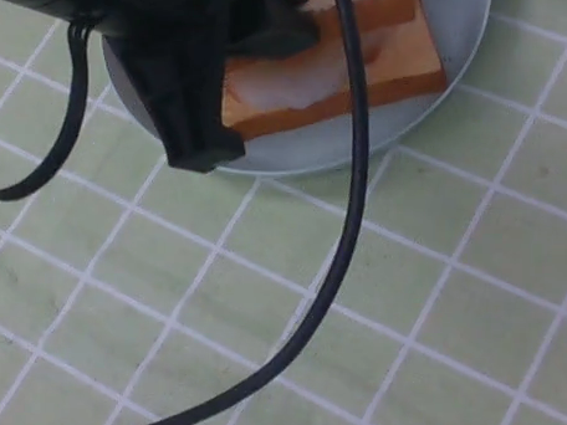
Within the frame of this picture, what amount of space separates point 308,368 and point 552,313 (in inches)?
4.18

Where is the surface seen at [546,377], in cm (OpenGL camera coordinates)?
(10.9, -6.8, -47.8)

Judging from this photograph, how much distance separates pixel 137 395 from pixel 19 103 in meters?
0.17

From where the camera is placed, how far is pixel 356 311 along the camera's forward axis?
501 millimetres

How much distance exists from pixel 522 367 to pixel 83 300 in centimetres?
19.7

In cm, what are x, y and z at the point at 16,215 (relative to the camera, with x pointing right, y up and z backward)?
(-13.0, -0.2, -54.3)

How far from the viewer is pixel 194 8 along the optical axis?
1.308 feet

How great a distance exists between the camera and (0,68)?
0.59m

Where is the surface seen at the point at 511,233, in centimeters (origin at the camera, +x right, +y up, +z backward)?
(10.1, -0.9, -50.9)

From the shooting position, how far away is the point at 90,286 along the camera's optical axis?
51.9cm

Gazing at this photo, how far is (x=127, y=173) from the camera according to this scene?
1.780ft

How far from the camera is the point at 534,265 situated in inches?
19.73

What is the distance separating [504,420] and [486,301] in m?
0.05

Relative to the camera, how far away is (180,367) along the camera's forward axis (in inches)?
19.51

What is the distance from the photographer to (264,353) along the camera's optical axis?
1.619 feet

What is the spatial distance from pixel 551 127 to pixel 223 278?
0.548 feet

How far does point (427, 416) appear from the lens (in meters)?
0.47

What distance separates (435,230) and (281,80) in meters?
0.10
